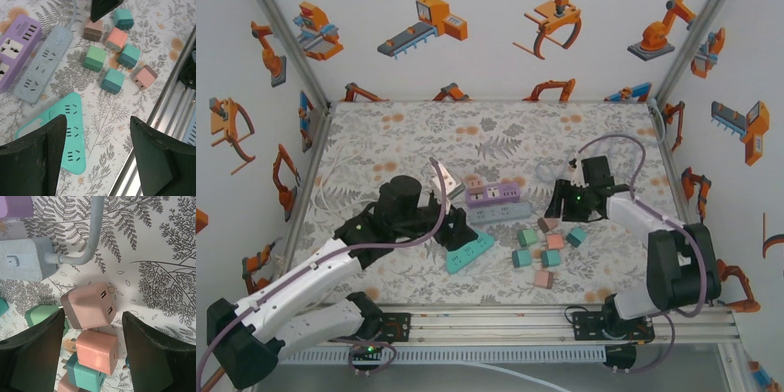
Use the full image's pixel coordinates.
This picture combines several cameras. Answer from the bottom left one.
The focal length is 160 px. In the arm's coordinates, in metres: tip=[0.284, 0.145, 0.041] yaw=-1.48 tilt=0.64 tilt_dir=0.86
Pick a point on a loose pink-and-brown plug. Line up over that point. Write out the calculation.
Loose pink-and-brown plug: pixel (88, 306)
Spot straight below the gripper: (94, 312)
Gap right in the picture ≈ -0.007 m
Gap up in the picture ≈ 0.006 m
Picture right, in the arm's axes = (cos(yaw), sin(yaw)) = (cos(-1.48), sin(-1.48)) = (0.091, -0.996)
Picture up, in the arm's axes = (-sin(yaw), cos(yaw)) = (0.996, 0.091)
Move = gap right × picture right + gap up × picture up = -0.007 × (0.091, -0.996) + 0.006 × (0.996, 0.091) = (0.005, 0.008) m
New position = tip + move = (0.284, 0.145) + (0.005, 0.008) = (0.289, 0.153) m
Length of the move = √(0.005² + 0.008²) = 0.009 m
Already lined up (within 0.02 m)? 0.009 < 0.02, so yes
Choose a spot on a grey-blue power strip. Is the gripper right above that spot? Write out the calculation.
Grey-blue power strip: pixel (6, 258)
Spot straight below the gripper: (94, 312)
Gap right in the picture ≈ -0.103 m
Gap up in the picture ≈ 0.042 m
Picture right, in the arm's axes = (cos(yaw), sin(yaw)) = (cos(-1.48), sin(-1.48)) = (0.091, -0.996)
Picture up, in the arm's axes = (-sin(yaw), cos(yaw)) = (0.996, 0.091)
Move = gap right × picture right + gap up × picture up = -0.103 × (0.091, -0.996) + 0.042 × (0.996, 0.091) = (0.032, 0.106) m
New position = tip + move = (0.284, 0.145) + (0.032, 0.106) = (0.316, 0.251) m
Length of the move = √(0.032² + 0.106²) = 0.111 m
Lined up (within 0.02 m)? 0.111 ≥ 0.02, so no
